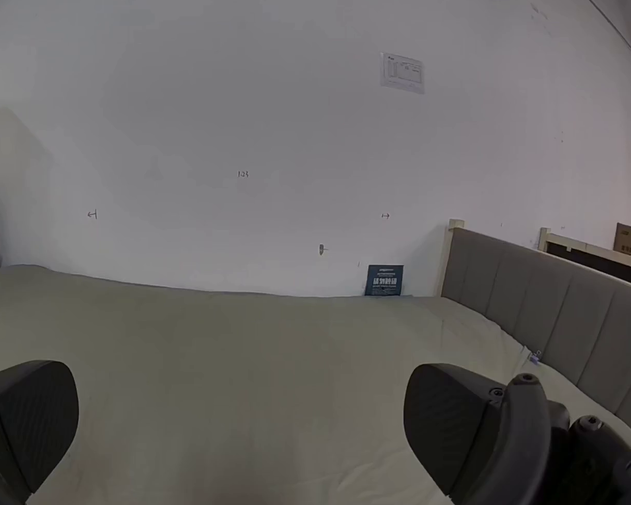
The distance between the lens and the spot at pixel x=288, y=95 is 105 cm.
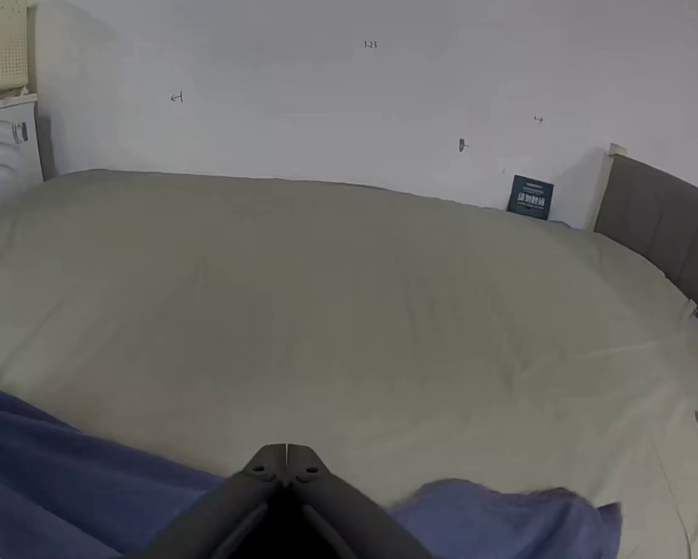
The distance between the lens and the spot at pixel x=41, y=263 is 44 cm.
